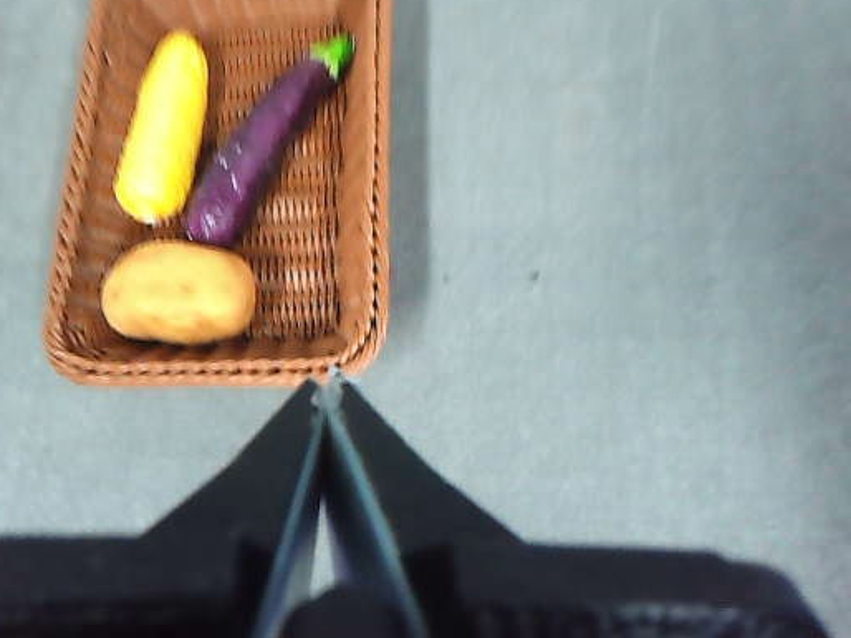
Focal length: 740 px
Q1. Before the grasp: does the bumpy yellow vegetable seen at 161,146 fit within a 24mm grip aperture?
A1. no

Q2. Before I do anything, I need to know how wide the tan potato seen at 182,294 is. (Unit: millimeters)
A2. 54mm

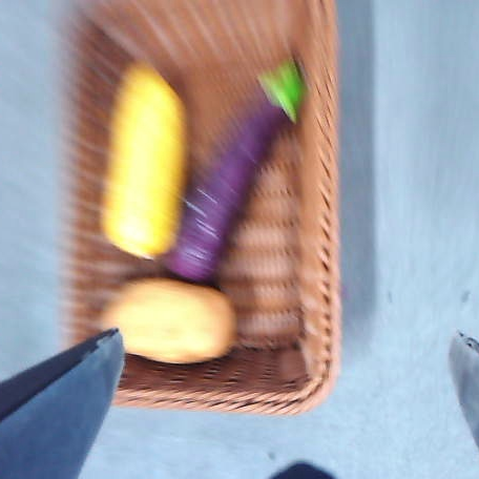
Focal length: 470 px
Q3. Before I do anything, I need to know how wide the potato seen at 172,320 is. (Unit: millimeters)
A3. 54mm

